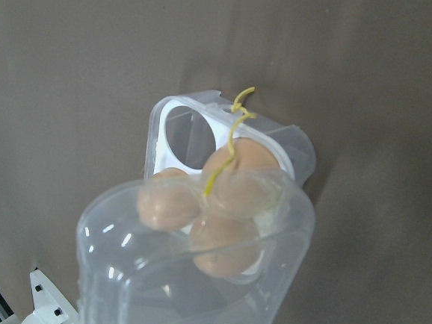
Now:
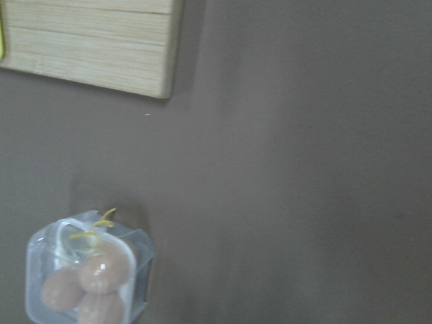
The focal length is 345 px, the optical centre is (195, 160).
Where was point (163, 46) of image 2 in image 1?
out of view
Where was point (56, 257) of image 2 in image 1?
[158, 156]
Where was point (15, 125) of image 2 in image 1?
out of view
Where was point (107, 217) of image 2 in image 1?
[240, 101]
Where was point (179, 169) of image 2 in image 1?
[414, 7]
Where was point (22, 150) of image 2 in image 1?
out of view
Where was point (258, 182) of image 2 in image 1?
out of view
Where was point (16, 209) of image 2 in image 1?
[104, 87]
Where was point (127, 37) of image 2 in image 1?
out of view
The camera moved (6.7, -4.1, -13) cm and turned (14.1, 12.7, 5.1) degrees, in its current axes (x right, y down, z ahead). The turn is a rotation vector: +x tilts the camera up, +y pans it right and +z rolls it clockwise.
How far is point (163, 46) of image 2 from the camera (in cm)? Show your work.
In image 1: out of view, so can't triangulate
Depth by eye ≈ 27.1 cm
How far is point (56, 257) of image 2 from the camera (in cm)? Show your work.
In image 1: (158, 156)
Lens distortion: small
Corrected for the turn = (158, 156) rotated by (-14.1, -12.7, -5.1) degrees = (78, 252)
Parallax in x = 78 − 56 = 22 px
Pixels from centre = 78 − 195 = -117 px
Depth = (focal length × move right − pixels from centre × move ahead) ÷ parallax = (345 × 6.7 − (-117) × (-13)) ÷ 22 = (2311.5 − 1521) ÷ 22 = 790.5 ÷ 22 = 35.9 cm
